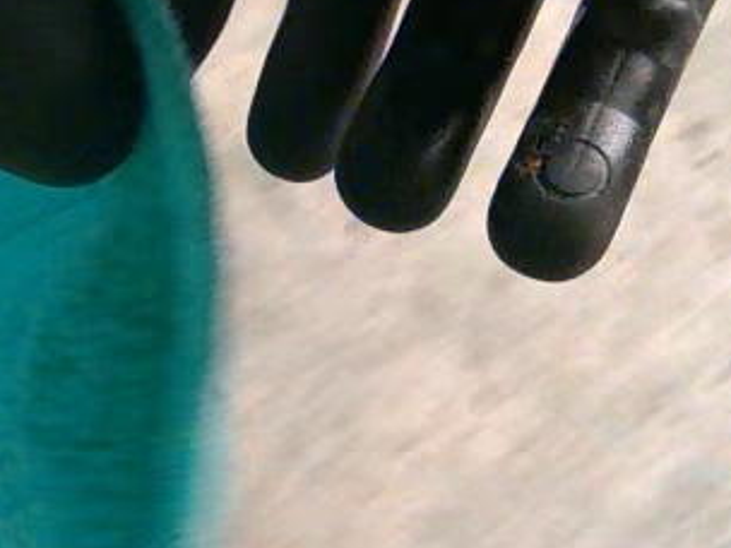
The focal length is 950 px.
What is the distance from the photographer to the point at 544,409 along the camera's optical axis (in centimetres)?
65.8

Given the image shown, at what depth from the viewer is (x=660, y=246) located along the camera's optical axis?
2.262ft

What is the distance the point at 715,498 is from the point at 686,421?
0.181ft

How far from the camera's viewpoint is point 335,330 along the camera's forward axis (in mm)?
627

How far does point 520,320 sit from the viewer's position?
660 millimetres

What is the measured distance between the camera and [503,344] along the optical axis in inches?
25.81

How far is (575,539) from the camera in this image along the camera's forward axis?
65.4 centimetres

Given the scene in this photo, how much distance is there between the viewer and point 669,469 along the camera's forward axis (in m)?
0.67

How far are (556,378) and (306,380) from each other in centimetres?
17.2

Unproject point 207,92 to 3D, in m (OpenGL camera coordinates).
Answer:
(-0.104, 0.120, -0.616)

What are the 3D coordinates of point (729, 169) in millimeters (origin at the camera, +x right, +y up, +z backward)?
(259, 75, -708)

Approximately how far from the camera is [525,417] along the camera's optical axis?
0.65 meters

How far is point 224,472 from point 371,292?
15.1 centimetres

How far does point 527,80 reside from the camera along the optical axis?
671mm

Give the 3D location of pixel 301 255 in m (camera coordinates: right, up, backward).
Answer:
(-0.043, 0.012, -0.625)
